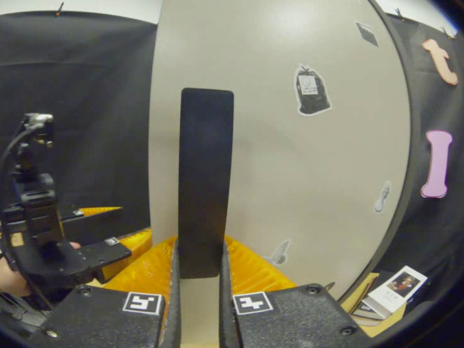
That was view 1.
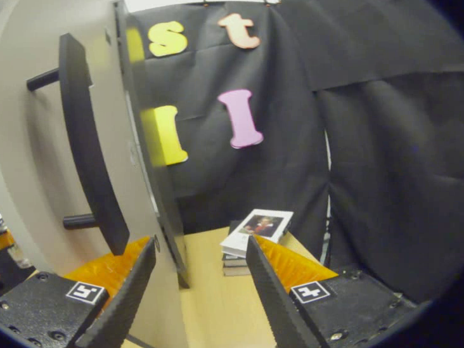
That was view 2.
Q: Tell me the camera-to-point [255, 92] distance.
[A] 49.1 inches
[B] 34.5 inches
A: B
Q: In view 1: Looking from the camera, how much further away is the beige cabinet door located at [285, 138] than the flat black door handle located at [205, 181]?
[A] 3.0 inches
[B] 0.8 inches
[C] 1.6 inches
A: C
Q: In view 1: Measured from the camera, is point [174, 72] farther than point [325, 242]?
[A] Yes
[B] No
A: B
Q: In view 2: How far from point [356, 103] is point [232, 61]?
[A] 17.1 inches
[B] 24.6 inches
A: B
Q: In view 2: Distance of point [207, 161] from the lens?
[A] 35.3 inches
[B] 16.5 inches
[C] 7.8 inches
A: A
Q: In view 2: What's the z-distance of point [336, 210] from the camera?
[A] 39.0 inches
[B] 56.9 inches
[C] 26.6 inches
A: A
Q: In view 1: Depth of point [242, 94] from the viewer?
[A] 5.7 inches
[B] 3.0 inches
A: A
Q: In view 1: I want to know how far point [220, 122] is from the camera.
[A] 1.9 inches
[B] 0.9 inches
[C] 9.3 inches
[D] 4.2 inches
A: D
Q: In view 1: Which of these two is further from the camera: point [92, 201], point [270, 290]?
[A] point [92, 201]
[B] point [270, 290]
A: A
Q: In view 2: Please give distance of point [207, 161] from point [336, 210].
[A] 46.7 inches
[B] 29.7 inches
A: B
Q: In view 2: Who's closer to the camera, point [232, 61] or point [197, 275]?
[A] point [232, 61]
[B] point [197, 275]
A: B
